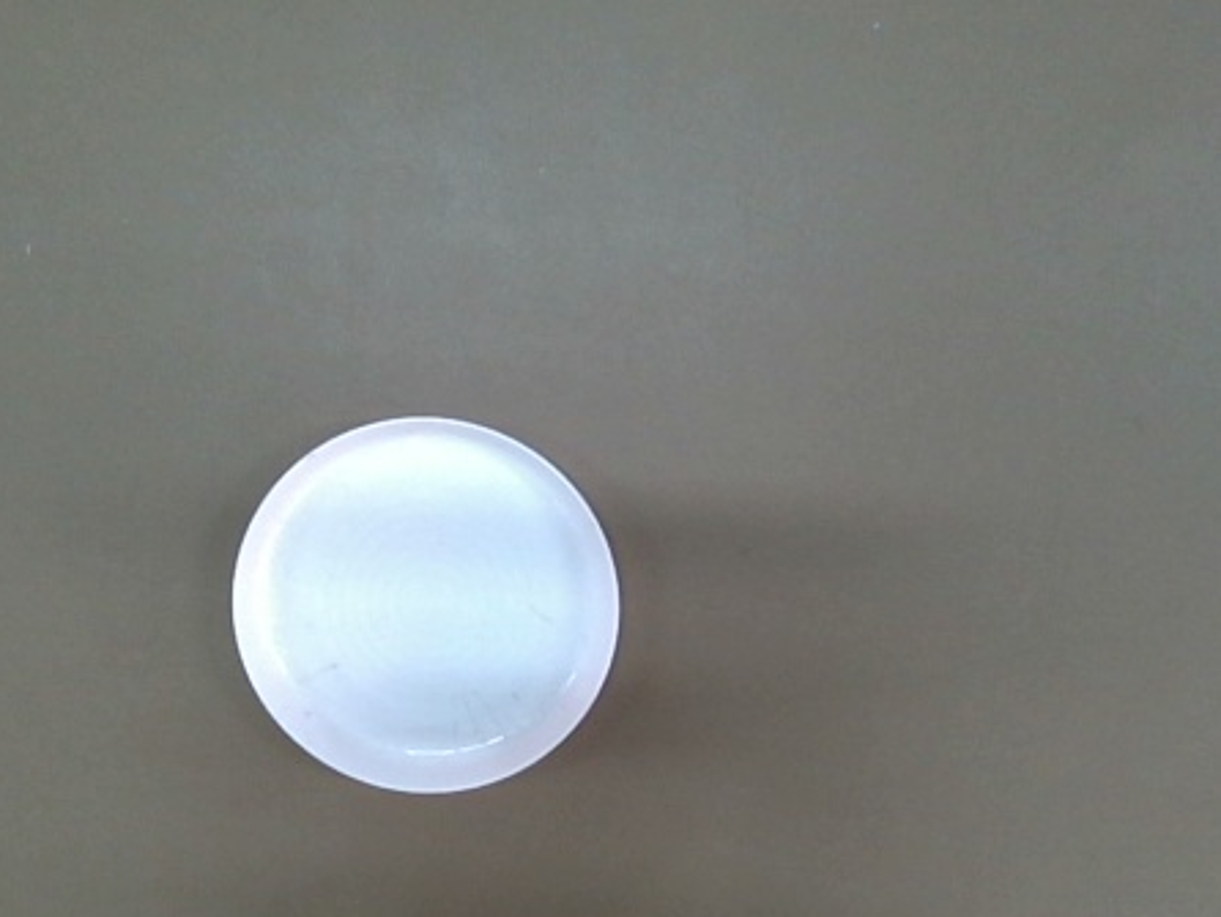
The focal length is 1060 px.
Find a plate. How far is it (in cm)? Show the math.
Pixel: (422, 584)
Edges: (234, 606), (617, 606)
Apparent span = 617 - 234 = 383 px
Actual span ≈ 18.4 cm
Depth = focal length * actual span / apparent span = 1060 * 18.4 / 383 = 50.9 cm
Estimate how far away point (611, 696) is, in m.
0.532
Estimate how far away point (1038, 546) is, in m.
0.513
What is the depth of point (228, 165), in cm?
47.7
